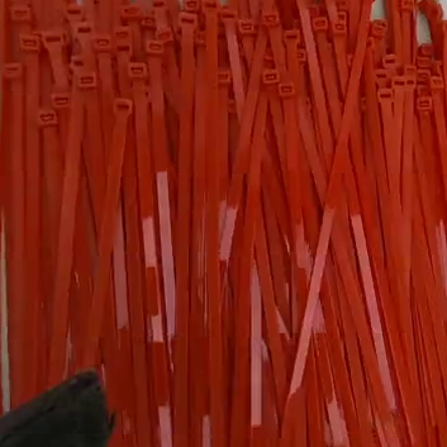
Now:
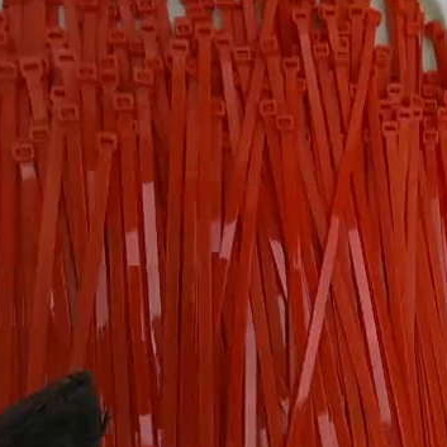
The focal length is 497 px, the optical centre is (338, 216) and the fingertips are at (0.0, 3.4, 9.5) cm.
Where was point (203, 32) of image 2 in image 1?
[209, 6]
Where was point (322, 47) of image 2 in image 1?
[321, 20]
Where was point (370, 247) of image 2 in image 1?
[368, 208]
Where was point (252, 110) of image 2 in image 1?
[256, 79]
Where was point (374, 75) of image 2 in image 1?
[370, 46]
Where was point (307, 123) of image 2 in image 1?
[307, 90]
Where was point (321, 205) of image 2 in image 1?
[320, 167]
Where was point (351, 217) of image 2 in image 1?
[349, 179]
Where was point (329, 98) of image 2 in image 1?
[328, 67]
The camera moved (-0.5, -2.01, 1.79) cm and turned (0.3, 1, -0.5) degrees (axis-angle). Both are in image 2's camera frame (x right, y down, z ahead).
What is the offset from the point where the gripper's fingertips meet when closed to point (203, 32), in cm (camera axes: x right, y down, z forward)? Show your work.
Match in image 1: (209, 6)
Lens distortion: small
Without the rotation = (209, 6) rotated by (-0.3, -1, 0.5) degrees = (202, 7)
Parallax in y = 7 − 32 = -25 px
Pixels from centre = 7 − 216 = -209 px
Depth = (focal length × move down − pixels from centre × move ahead) / parallax = (497 × (-2.01) − (-209) × 1.79) / (-25) = (-998.97 − (-374.11)) / (-25) = -624.86 / (-25) = 25.0 cm
Right of the camera = (x − centre x) × depth / focal length = (203 − 338) × 25.0 / 497 = -6.8 cm
Down from the camera = (y − centre y) × depth / focal length = (32 − 216) × 25.0 / 497 = -9.3 cm
Offset = (right, down, depth) − fingertips = (-6.8, -9.3, 25.0) − (0.0, 3.4, 9.5) = (-6.8, -12.7, 15.5) cm
Is that point where the fingertips would close? no
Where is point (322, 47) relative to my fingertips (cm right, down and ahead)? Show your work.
Match in image 1: (321, 20)
Lens distortion: small
Without the rotation = (321, 20) rotated by (-0.3, -1, 0.5) degrees = (314, 23)
Parallax in y = 23 − 47 = -24 px
Pixels from centre = 23 − 216 = -193 px
Depth = (focal length × move down − pixels from centre × move ahead) / parallax = (497 × (-2.01) − (-193) × 1.79) / (-24) = (-998.97 − (-345.47)) / (-24) = -653.5 / (-24) = 27.2 cm
Right of the camera = (x − centre x) × depth / focal length = (322 − 338) × 27.2 / 497 = -0.9 cm
Down from the camera = (y − centre y) × depth / focal length = (47 − 216) × 27.2 / 497 = -9.2 cm
Offset = (right, down, depth) − fingertips = (-0.9, -9.2, 27.2) − (0.0, 3.4, 9.5) = (-0.9, -12.6, 17.7) cm
Is that point where the fingertips would close? no
